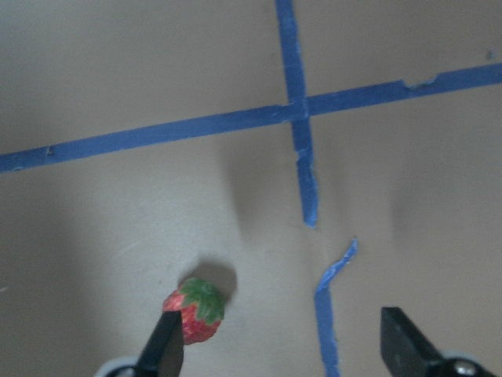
**Question:** Looking down from my wrist, is the red strawberry @ (199, 301) off to my left? Write 1 for yes and 0 for no.
**Answer:** 1

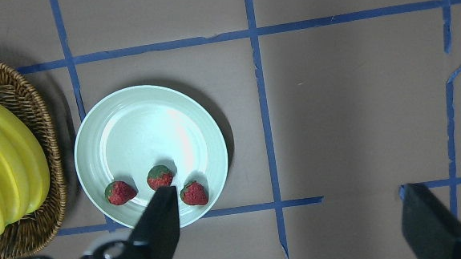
**Question:** Looking down from my wrist, is the red strawberry @ (193, 194) off to my left? Write 1 for yes and 0 for no.
**Answer:** 1

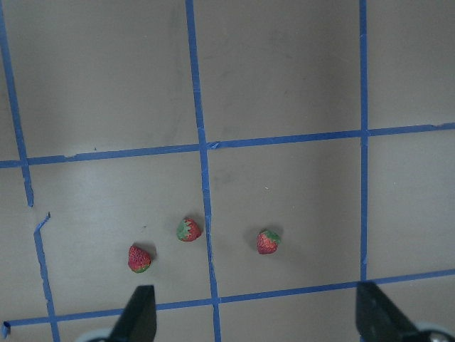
**Question:** Looking down from my wrist, is the red strawberry @ (139, 259) off to my left? Write 1 for yes and 0 for no.
**Answer:** 1

